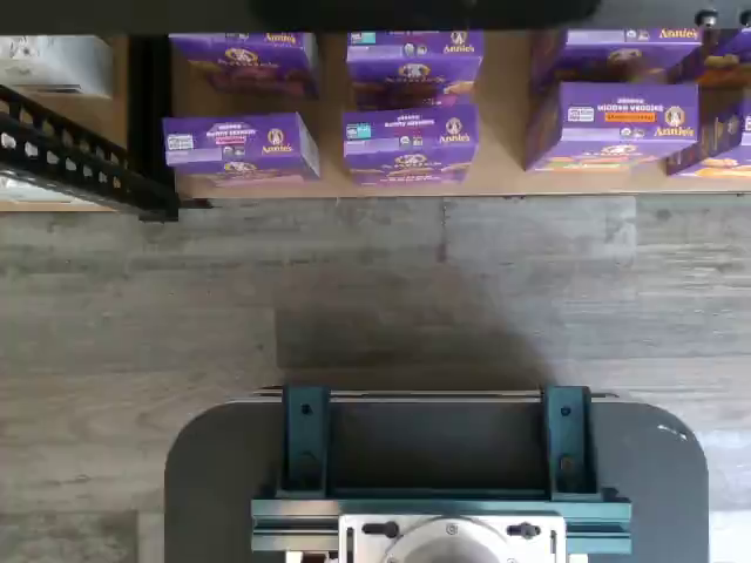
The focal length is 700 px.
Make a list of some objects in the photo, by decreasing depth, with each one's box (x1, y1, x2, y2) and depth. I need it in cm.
- purple box: [170, 33, 318, 97], 81.6 cm
- purple box: [682, 28, 751, 88], 79.7 cm
- purple box: [530, 28, 702, 93], 77.7 cm
- purple box: [667, 99, 751, 181], 76.2 cm
- purple box: [346, 30, 483, 110], 75.3 cm
- purple box: [163, 113, 319, 185], 72.2 cm
- purple box: [344, 104, 479, 185], 71.6 cm
- purple box: [526, 82, 698, 171], 71.6 cm

